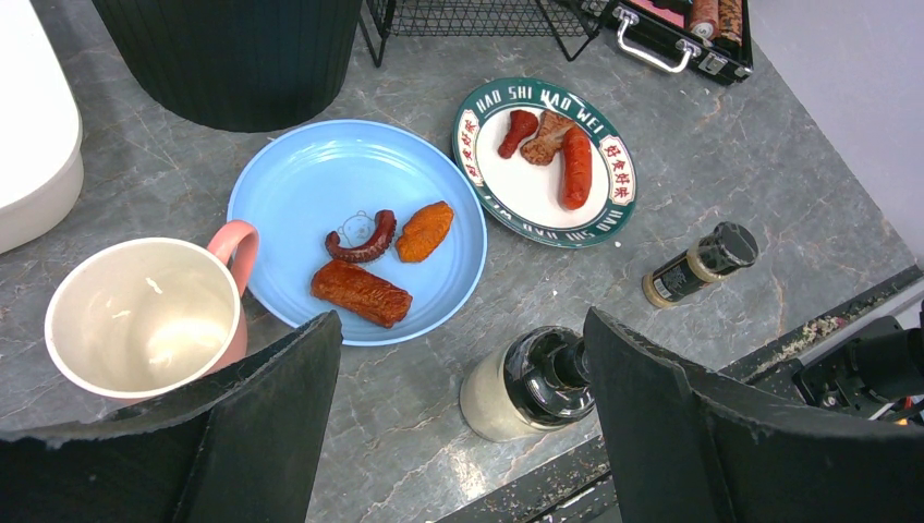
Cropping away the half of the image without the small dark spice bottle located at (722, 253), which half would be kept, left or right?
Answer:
right
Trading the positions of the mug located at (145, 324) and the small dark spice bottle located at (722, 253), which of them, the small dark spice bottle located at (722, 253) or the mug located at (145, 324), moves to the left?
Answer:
the small dark spice bottle
